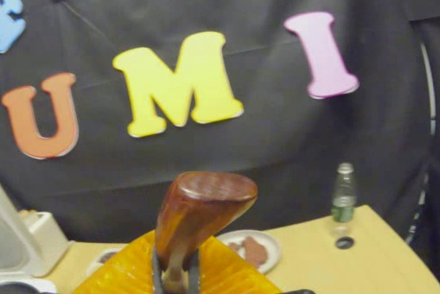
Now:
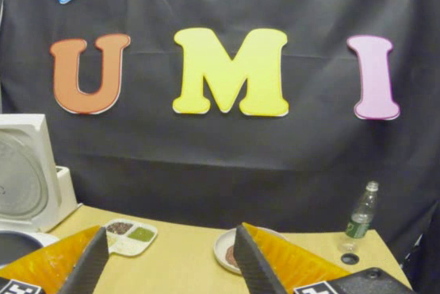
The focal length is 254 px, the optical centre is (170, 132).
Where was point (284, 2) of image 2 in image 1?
[212, 1]
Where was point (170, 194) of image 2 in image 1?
[153, 214]
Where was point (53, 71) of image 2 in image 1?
[11, 123]
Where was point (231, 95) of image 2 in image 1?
[183, 108]
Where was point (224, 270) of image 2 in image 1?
hidden
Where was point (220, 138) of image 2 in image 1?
[183, 151]
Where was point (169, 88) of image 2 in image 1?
[121, 115]
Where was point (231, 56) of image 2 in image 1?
[172, 70]
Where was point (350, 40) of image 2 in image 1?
[287, 23]
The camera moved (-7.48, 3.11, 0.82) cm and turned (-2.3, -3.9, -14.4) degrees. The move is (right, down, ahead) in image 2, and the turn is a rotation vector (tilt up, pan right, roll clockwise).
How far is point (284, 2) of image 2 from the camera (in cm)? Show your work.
In image 1: (212, 1)
Lens distortion: too large to triangulate
Estimated depth ≈ 67.6 cm
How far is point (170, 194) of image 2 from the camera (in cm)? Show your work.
In image 1: (153, 214)
Lens distortion: too large to triangulate
Estimated depth ≈ 81.0 cm
